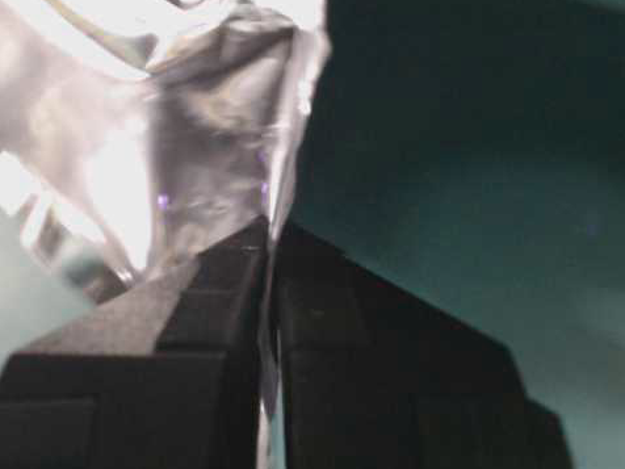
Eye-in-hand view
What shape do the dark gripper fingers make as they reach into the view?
They are broad and blocky at the bottom of the view and narrow toward the tips where they meet.
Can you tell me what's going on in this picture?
A dark two-fingered gripper is pinching the edge of a shiny, crinkled silver sheet or bag in front of a dark teal background.
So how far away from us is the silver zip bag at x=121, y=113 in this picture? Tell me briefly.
The depth of the silver zip bag at x=121, y=113 is 0.187 m.
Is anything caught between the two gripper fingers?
Yes, a thin shiny edge.
